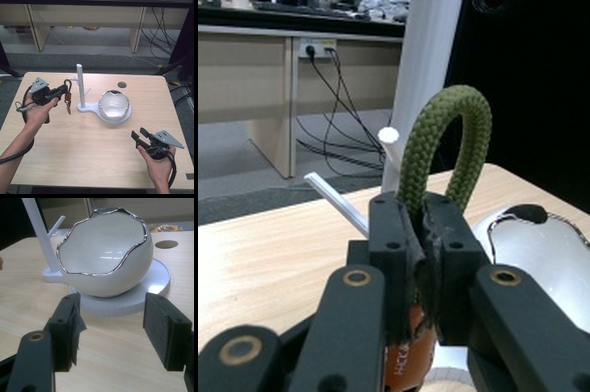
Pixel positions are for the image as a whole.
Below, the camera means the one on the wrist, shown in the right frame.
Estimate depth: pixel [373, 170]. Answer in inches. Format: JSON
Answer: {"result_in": 77.4}
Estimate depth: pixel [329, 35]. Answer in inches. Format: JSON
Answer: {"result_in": 58.3}
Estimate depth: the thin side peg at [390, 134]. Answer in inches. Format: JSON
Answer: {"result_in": 3.9}
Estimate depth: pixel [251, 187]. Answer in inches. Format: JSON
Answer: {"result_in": 66.9}
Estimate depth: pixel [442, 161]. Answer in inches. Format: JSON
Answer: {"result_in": 59.1}
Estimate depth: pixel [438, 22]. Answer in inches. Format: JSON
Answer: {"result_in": 5.4}
